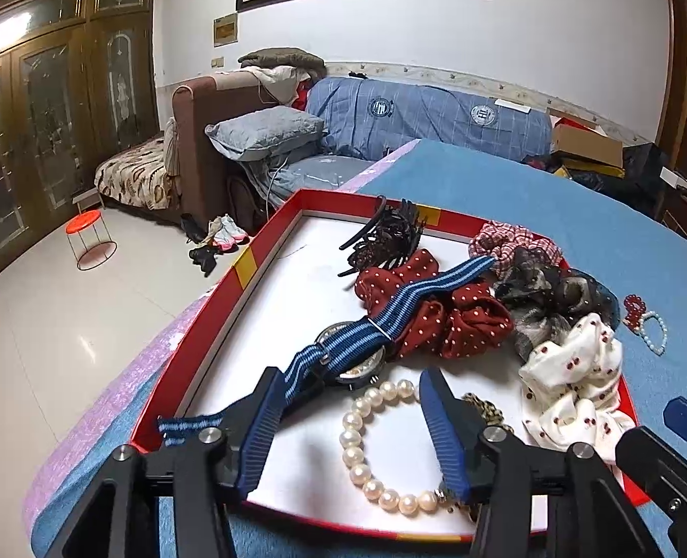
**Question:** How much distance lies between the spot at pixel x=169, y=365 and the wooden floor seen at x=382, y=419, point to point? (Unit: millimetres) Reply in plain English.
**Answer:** I can't see the wooden floor here.

